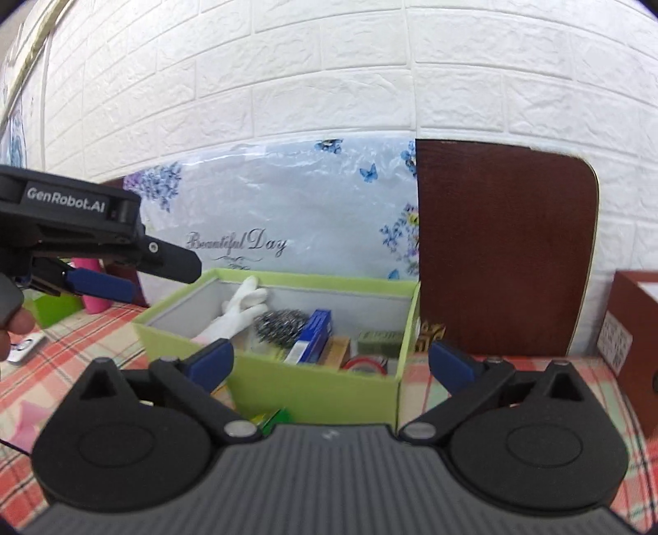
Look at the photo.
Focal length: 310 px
Query: Note to self: check how much farther the surface at <146, 152> is from the camera than the surface at <152, 344>.
[a] 51 centimeters
[b] 16 centimeters
[c] 28 centimeters
Result: b
Query: Relative to the surface at <547, 93>, how far back does the surface at <233, 233> sit?
[a] 16 centimeters
[b] 8 centimeters
Result: a
Query: What is the depth value of the surface at <285, 276>?
[a] 37 centimeters
[b] 76 centimeters
Result: a
Query: How far off is the surface at <163, 146> from whoever took this picture?
[a] 23 centimeters
[b] 42 centimeters
Result: b
Query: What is the Euclidean distance between the surface at <285, 276> and the surface at <233, 233>?
[a] 5 centimeters
[b] 9 centimeters
[c] 2 centimeters
[d] 3 centimeters
Result: b
Query: Taking 56 centimeters as the threshold, is the surface at <229, 36> beyond it from the camera?
[a] No
[b] Yes
Result: a
